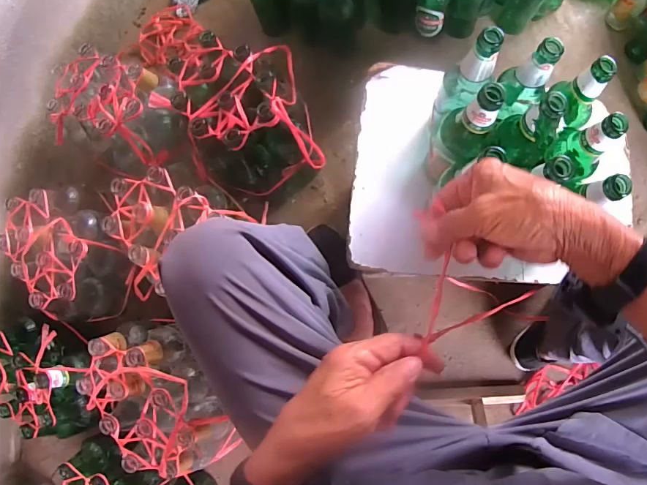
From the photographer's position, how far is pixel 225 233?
0.413 m

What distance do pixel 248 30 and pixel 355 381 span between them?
92.8 cm

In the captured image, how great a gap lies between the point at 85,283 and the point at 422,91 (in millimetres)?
648

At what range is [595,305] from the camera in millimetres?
308

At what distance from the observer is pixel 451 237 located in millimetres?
341

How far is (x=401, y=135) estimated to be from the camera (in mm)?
669

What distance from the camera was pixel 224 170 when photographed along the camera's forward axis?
734 millimetres

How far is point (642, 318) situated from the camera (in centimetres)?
27.2

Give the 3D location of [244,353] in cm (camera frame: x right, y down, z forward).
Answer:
(-7.2, 9.7, 38.6)

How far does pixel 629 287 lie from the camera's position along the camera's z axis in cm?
27.4

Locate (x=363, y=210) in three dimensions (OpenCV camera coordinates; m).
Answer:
(0.058, -0.047, 0.660)

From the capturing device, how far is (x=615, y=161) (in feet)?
2.035

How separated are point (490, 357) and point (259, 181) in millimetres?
535

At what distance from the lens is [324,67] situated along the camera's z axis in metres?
0.998

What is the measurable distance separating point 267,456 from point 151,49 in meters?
0.957

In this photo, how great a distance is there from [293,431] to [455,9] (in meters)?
0.849

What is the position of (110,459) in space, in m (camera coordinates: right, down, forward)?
(-0.389, 0.372, 0.661)
